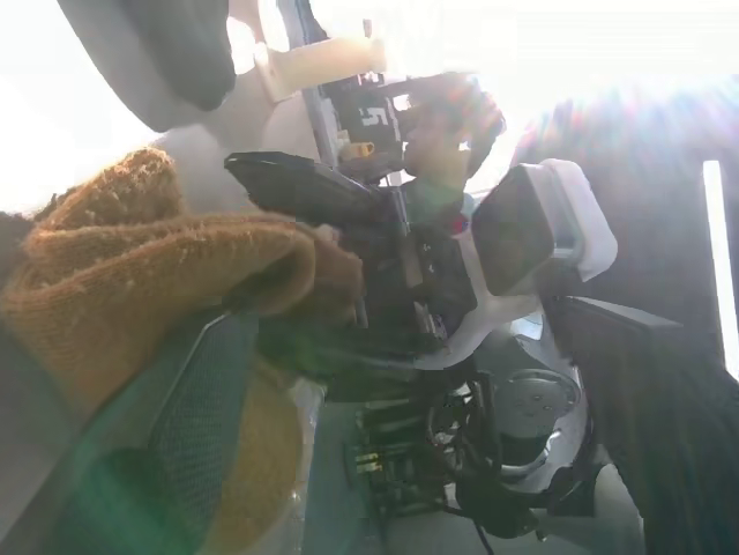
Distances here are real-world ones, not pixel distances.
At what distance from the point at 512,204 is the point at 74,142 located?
5.53 inches

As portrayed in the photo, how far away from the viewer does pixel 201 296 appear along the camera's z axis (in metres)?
0.08

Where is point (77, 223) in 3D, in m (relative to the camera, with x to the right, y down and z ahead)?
(-0.056, -0.011, 0.086)

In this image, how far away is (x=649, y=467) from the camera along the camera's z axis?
0.226ft

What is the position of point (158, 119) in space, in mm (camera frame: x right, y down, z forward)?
(-83, -64, 177)

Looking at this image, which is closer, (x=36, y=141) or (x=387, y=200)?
(x=36, y=141)

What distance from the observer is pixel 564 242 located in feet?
0.49

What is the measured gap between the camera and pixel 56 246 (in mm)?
78

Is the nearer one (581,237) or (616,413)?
(616,413)

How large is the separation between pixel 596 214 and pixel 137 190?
0.462ft

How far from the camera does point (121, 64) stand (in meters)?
0.16

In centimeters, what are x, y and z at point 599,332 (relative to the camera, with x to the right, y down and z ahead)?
(4.2, 0.9, 8.4)

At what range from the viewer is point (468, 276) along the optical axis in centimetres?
18.8

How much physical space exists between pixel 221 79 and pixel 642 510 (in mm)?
224

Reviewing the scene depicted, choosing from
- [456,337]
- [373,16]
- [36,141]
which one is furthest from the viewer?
[373,16]

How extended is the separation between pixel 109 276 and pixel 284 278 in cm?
3.1

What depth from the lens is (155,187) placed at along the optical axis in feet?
0.35

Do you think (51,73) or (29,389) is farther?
(51,73)

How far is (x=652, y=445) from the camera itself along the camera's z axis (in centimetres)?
6.8

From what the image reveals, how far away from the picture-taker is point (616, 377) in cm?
7.8

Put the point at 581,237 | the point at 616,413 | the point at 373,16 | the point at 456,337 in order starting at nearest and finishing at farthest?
the point at 616,413
the point at 581,237
the point at 456,337
the point at 373,16

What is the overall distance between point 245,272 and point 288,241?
0.01m

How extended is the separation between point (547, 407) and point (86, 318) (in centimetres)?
25.1
